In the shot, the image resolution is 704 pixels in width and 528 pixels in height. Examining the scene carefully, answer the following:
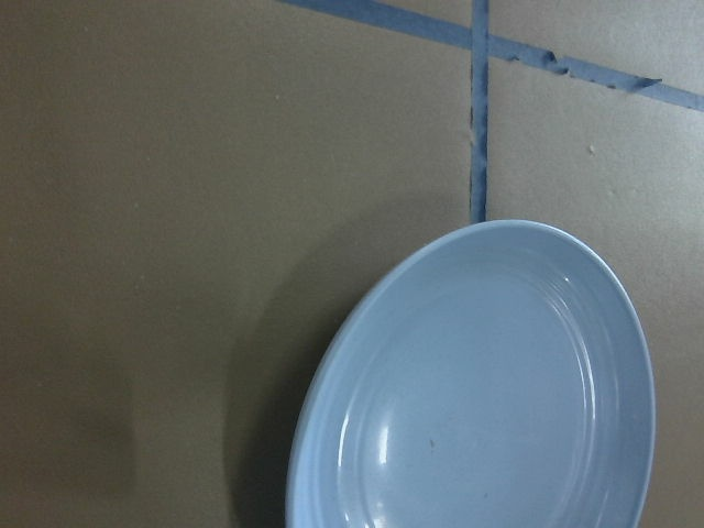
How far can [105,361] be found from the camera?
6.35 inches

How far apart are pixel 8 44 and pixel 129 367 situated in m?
0.102

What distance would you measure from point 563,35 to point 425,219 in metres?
0.130

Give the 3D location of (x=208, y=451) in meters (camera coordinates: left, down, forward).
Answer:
(0.050, 0.064, 0.178)

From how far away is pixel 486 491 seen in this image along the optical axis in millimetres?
235

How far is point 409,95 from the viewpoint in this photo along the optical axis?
21.6 centimetres

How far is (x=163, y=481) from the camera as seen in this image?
0.171 m

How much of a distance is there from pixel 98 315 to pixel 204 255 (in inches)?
1.48

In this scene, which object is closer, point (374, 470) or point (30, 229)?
point (30, 229)

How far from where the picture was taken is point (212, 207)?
0.580ft

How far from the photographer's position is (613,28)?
28.0 cm

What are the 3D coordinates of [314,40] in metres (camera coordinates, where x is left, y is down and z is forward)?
(0.015, -0.086, 0.194)

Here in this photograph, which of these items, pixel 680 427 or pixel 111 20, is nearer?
pixel 111 20

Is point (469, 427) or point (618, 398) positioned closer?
point (469, 427)

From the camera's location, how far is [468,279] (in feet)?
0.733

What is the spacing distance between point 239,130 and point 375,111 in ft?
0.191

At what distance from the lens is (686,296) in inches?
12.70

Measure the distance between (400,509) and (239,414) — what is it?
82 millimetres

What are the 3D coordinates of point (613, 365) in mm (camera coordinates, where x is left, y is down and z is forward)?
(-135, 51, 266)

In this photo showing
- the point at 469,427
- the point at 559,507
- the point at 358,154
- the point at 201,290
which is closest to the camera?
the point at 201,290

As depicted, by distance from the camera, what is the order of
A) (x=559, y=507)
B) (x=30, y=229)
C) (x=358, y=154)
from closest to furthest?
(x=30, y=229), (x=358, y=154), (x=559, y=507)

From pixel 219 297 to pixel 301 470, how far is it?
0.211ft

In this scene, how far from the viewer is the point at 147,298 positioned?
0.167 meters
